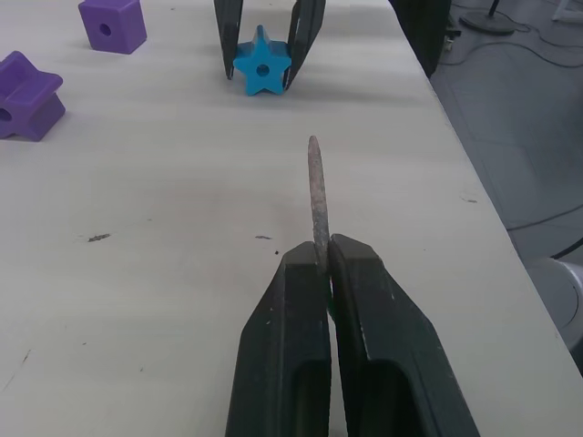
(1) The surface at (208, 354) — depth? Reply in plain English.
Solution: Looking through the camera, the surface at (208, 354) is about 10.9 centimeters away.
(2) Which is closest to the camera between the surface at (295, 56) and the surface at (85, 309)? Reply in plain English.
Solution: Between the surface at (295, 56) and the surface at (85, 309), the one more in the foreground is the surface at (85, 309).
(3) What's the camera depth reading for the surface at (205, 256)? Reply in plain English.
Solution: By my estimate, the surface at (205, 256) is 13.5 centimeters from the camera.
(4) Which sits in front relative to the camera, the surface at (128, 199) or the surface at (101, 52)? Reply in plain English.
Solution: The nearer to the camera, of the surface at (128, 199) and the surface at (101, 52), is the surface at (128, 199).
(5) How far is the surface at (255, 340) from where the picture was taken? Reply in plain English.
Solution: The distance from the camera to the surface at (255, 340) is 6.5 centimeters.
